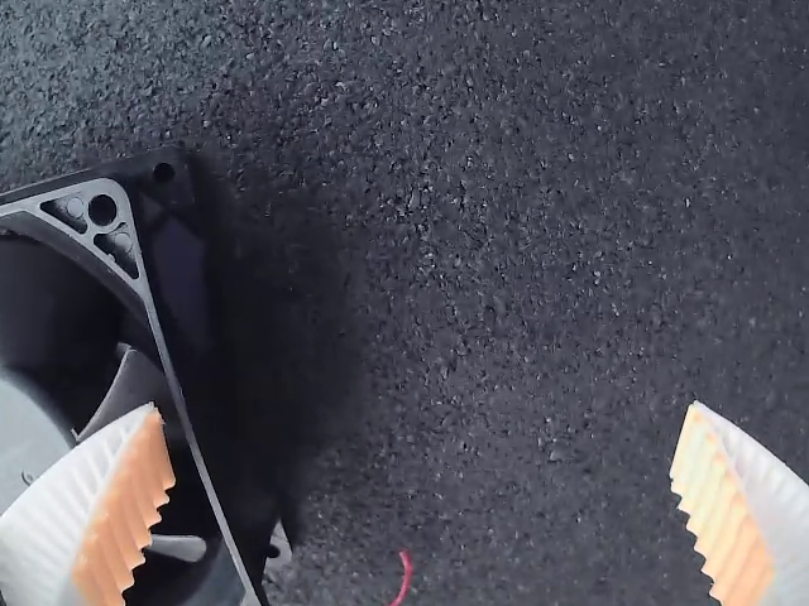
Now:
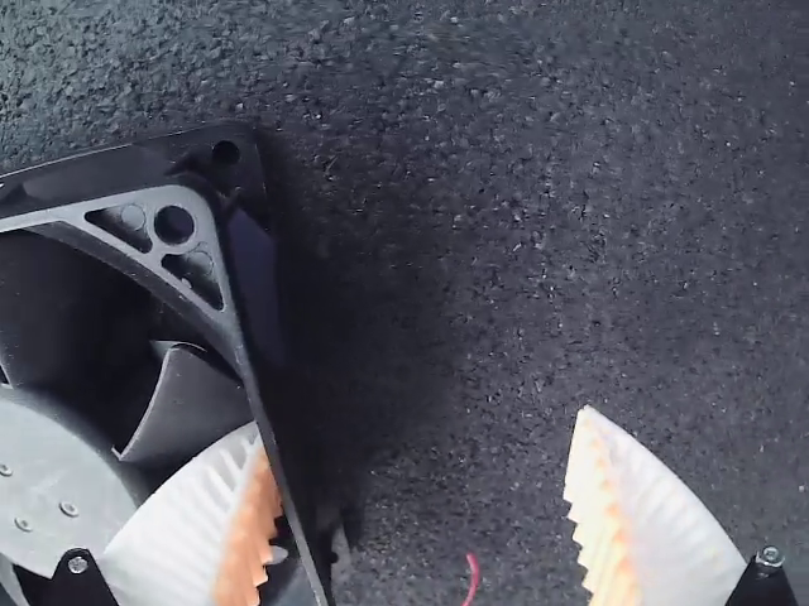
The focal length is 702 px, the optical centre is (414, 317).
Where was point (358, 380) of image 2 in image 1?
[279, 371]
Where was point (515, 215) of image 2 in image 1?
[399, 210]
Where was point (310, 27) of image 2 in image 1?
[220, 63]
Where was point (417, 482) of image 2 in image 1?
[343, 473]
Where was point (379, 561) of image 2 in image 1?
[321, 556]
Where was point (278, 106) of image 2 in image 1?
[197, 131]
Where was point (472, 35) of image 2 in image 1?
[350, 57]
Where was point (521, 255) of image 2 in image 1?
[409, 247]
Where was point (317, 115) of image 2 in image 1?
[228, 136]
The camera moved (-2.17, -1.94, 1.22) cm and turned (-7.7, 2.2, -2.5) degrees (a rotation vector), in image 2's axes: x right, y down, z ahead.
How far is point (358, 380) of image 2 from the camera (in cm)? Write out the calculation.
Same point in image 1: (279, 371)
Lens distortion: small
Corrected for the turn = (279, 371) rotated by (7.7, -2.2, 2.5) degrees = (251, 270)
Parallax in y = 270 - 380 = -110 px
Pixels from centre = 270 - 317 = -47 px
Depth = (focal length * move down - pixels from centre * move ahead) / parallax = (702 * (-1.94) - (-47) * 1.22) / (-110) = (-1361.88 - (-57.34)) / (-110) = -1304.54 / (-110) = 11.9 cm
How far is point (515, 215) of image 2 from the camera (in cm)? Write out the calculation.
Same point in image 1: (399, 210)
Lens distortion: small
Corrected for the turn = (399, 210) rotated by (7.7, -2.2, 2.5) degrees = (378, 109)
Parallax in x = 378 - 515 = -137 px
Pixels from centre = 378 - 414 = -36 px
Depth = (focal length * move right - pixels from centre * move ahead) / parallax = (702 * (-2.17) - (-36) * 1.22) / (-137) = (-1523.34 - (-43.92)) / (-137) = -1479.42 / (-137) = 10.8 cm
